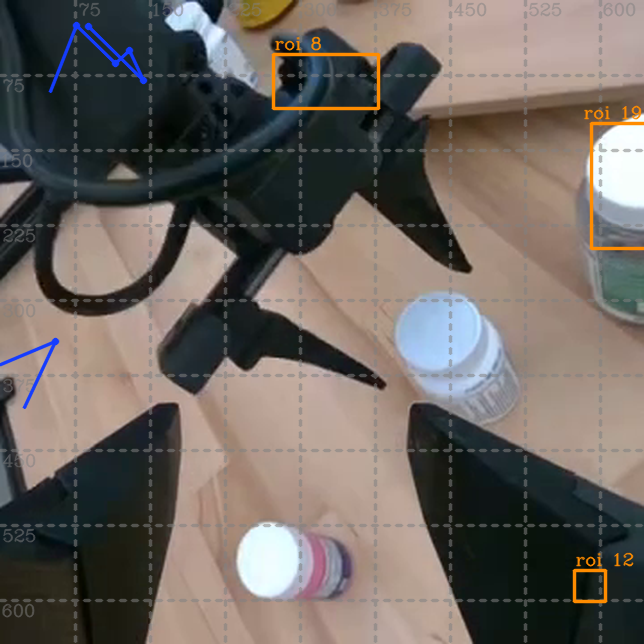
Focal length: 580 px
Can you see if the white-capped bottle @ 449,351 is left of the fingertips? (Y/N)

N.

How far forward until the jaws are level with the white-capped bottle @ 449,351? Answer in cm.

16.5 cm.

